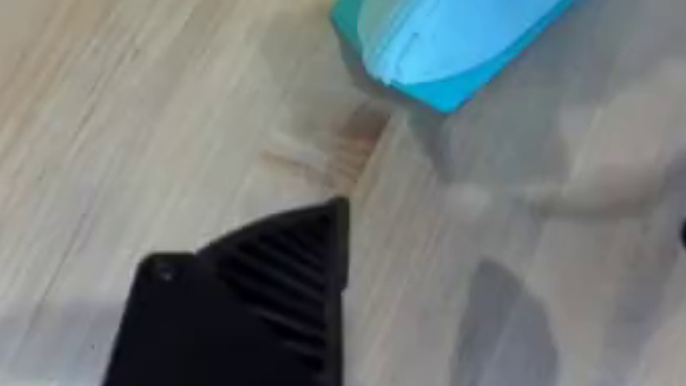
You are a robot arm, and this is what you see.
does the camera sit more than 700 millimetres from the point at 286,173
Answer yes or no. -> No
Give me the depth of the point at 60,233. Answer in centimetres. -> 31.9 centimetres
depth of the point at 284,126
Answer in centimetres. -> 34.7 centimetres
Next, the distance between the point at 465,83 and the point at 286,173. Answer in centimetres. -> 9.2 centimetres
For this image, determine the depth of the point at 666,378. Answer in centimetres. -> 35.4 centimetres
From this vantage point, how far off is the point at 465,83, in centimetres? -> 34.4 centimetres
